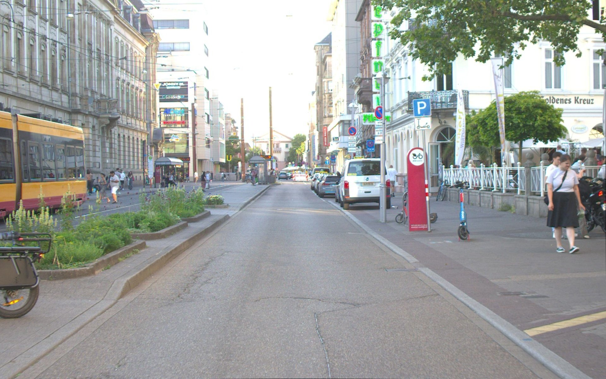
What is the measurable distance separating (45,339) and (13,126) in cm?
2222

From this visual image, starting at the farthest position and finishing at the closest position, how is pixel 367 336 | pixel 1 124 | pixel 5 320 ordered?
pixel 1 124
pixel 5 320
pixel 367 336

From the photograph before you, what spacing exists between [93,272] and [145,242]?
5267mm

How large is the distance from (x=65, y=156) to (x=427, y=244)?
751 inches

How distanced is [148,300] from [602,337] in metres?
5.76

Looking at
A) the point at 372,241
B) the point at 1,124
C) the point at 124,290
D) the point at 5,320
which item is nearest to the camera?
the point at 5,320

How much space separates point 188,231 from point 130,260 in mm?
8024

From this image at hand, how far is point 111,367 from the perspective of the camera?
28.8 feet

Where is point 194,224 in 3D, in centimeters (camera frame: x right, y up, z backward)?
(-260, -94, -2641)

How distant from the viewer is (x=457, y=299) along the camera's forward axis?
13.4 meters

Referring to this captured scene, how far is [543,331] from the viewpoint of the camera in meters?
10.5

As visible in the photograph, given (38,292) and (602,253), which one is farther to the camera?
(602,253)

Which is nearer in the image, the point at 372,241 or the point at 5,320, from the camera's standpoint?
the point at 5,320

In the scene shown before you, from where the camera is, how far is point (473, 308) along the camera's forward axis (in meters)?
12.5

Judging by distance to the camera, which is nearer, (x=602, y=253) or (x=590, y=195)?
(x=602, y=253)

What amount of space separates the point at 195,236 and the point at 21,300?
1297 centimetres

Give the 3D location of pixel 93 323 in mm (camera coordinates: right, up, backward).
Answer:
(-2163, -1431, -11279)

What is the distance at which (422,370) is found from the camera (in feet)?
28.1

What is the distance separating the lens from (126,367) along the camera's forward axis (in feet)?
28.4

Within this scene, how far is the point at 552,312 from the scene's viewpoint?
11.9m

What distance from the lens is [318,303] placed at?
13.0 meters

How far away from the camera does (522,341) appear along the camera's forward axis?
32.6ft

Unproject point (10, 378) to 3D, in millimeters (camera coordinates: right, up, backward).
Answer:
(-2167, -1428, -8059)
